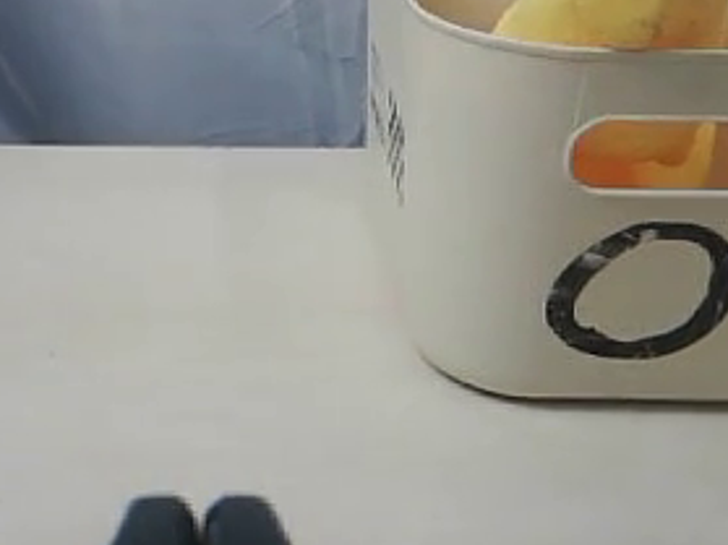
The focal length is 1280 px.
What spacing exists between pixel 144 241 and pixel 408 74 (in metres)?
0.173

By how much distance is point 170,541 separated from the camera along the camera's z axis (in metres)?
0.104

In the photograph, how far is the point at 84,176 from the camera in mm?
660

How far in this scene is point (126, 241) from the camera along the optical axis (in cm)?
59.8

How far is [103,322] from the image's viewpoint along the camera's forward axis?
0.530 m

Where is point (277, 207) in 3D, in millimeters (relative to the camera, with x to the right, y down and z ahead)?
(-43, -33, 642)

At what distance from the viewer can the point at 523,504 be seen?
1.482ft

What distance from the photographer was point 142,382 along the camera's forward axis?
49.3 centimetres

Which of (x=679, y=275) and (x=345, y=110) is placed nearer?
(x=679, y=275)

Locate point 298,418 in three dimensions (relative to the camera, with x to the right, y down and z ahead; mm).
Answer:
(-24, 55, 483)

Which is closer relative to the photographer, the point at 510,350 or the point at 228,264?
the point at 510,350

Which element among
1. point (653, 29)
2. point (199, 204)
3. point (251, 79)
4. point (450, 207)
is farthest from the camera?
point (251, 79)

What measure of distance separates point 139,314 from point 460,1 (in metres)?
0.254

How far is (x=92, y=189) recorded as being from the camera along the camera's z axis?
64.8cm

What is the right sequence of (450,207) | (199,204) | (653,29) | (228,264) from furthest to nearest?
(199,204), (228,264), (450,207), (653,29)

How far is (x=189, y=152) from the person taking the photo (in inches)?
27.49

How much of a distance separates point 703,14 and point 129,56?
1.683 feet

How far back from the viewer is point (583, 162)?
47.1 cm

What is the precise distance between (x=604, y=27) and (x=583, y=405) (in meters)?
0.154

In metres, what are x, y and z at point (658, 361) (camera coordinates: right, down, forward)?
(0.109, 0.033, 0.505)

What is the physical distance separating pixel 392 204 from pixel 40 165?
0.217 m

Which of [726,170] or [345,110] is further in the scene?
[345,110]

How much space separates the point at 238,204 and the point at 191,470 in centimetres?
22.0
